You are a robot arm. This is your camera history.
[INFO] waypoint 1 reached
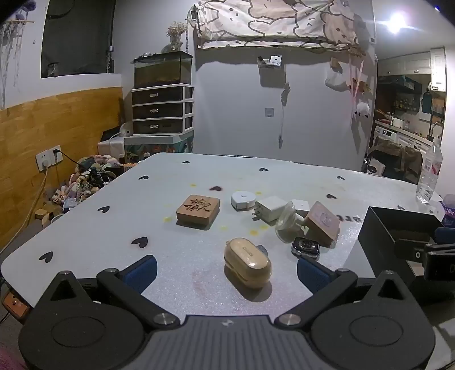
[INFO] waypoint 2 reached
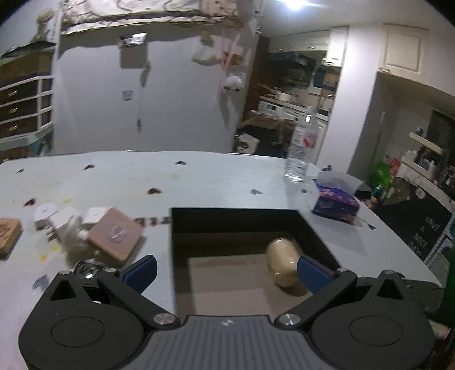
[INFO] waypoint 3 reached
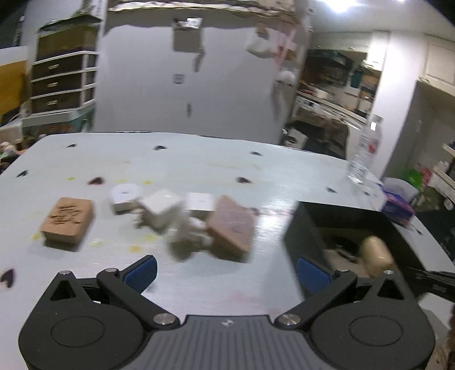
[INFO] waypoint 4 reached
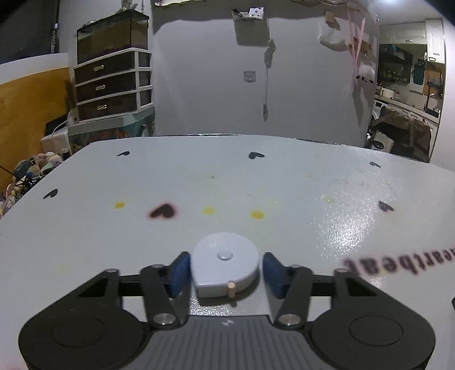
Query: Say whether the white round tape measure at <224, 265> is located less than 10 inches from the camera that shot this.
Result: Yes.
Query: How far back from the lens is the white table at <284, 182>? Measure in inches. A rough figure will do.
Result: The depth is 11 inches.
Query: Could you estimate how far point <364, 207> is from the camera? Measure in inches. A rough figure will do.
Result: Its depth is about 9 inches.
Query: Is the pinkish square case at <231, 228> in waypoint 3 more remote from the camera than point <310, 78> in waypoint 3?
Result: No.
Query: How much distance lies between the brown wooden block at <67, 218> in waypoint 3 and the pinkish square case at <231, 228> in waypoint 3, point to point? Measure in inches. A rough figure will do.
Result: Around 9 inches, point to point.
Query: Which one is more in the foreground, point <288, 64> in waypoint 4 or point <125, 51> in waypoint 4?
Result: Looks like point <125, 51> in waypoint 4.
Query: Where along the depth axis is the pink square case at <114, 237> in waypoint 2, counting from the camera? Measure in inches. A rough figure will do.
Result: Estimated at 10 inches.
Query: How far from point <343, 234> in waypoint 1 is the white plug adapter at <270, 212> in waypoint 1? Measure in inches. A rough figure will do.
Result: Around 6 inches.
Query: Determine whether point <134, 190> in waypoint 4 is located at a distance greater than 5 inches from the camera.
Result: Yes.
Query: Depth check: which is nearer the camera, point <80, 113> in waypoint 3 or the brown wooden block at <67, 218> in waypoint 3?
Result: It's the brown wooden block at <67, 218> in waypoint 3.
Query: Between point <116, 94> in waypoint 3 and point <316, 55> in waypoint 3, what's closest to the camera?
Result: The closer one is point <116, 94> in waypoint 3.
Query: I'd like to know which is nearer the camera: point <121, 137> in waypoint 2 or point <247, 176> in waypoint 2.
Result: That's point <247, 176> in waypoint 2.
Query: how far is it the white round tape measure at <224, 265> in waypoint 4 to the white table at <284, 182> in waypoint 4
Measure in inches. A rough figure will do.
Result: Looks like 7 inches.
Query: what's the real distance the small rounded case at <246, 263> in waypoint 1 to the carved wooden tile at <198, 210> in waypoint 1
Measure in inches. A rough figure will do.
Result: ~7 inches
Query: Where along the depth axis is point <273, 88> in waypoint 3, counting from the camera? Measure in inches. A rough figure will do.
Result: Somewhere near 41 inches.
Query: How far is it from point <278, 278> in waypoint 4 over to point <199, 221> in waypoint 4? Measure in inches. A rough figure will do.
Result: Somewhere around 5 inches.
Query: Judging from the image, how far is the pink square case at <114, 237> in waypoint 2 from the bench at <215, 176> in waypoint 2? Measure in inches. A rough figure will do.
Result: That's roughly 13 inches.
